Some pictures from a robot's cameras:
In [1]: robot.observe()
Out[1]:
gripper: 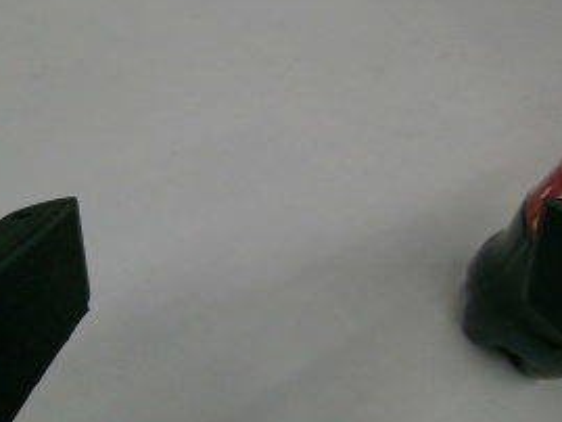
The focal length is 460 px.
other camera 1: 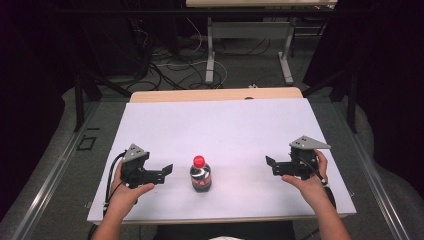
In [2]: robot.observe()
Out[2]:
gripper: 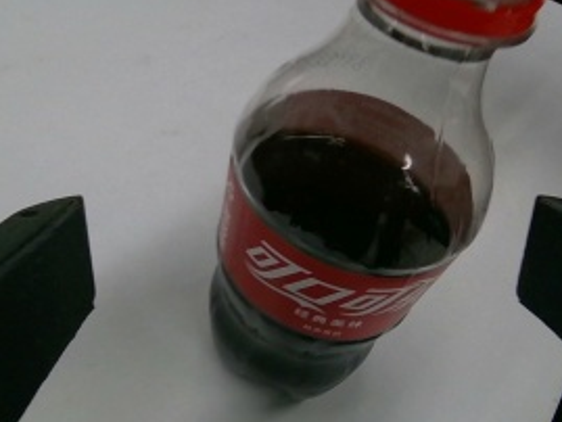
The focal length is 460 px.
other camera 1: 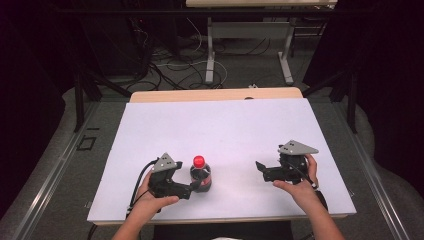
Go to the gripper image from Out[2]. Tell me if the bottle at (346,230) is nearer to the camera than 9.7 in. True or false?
true
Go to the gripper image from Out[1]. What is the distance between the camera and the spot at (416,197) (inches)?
Approximately 10.0 in.
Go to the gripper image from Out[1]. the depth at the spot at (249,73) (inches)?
I'd say 11.8 in.
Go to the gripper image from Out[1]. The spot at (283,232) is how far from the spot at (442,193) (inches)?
The distance is about 3.9 in.
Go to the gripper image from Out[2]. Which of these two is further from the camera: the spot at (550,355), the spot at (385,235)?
That would be the spot at (550,355).
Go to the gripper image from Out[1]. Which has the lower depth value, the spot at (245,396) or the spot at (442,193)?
The nearer one is the spot at (245,396).
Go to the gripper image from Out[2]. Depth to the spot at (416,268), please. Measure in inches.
Depth: 4.3 in.
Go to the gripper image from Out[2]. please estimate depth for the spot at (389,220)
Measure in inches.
Roughly 4.1 in from the viewpoint.
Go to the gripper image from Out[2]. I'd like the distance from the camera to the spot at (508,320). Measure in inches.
Roughly 8.5 in from the viewpoint.
